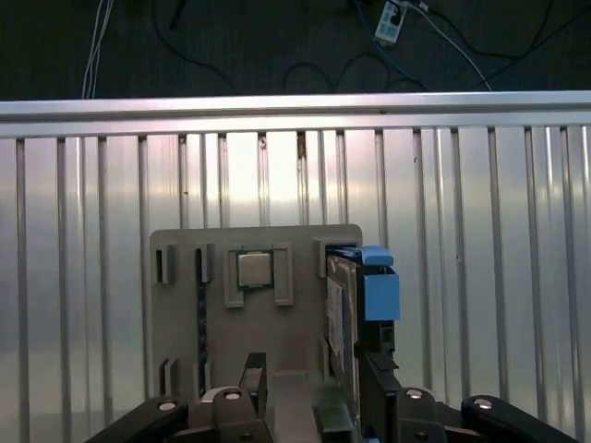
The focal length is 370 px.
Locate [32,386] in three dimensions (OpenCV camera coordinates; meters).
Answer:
(-0.254, 0.155, 0.352)

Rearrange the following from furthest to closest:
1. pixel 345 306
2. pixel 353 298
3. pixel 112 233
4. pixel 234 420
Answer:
1. pixel 112 233
2. pixel 345 306
3. pixel 353 298
4. pixel 234 420

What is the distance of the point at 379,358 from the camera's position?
0.481ft

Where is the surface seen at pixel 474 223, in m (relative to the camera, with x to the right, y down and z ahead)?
(0.187, -0.003, 0.377)

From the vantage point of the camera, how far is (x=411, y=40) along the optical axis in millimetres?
1247

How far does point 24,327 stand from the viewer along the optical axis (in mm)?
357

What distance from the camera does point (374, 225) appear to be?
1.221 ft

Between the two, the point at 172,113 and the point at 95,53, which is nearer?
the point at 172,113

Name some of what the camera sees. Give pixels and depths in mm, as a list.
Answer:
- grey holder plate (185, 313): 352 mm
- small square chip (254, 269): 348 mm
- disk (341, 313): 261 mm

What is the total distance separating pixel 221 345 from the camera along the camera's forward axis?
0.353 meters

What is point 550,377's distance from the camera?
0.374 meters

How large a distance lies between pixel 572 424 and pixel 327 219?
0.330m

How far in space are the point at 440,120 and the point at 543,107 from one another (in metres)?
0.115

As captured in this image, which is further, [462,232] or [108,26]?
[108,26]

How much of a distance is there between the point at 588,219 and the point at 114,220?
49.0 centimetres

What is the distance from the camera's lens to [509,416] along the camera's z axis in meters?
0.104

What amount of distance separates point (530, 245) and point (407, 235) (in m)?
0.131

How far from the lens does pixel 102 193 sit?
1.197 feet
